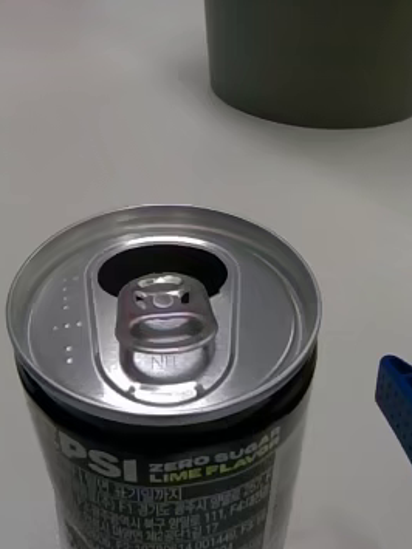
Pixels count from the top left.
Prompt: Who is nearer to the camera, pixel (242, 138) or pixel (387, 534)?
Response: Pixel (387, 534) is the nearer one.

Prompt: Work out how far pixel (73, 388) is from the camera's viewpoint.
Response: Approximately 89 mm.

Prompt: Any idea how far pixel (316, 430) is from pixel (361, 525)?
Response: Estimated: 33 mm.

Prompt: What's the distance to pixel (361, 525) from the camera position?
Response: It's 184 mm away.

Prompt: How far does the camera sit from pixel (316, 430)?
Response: Looks like 209 mm.

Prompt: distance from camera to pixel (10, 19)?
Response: Its depth is about 560 mm.

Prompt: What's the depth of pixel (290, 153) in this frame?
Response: I'd say 359 mm.

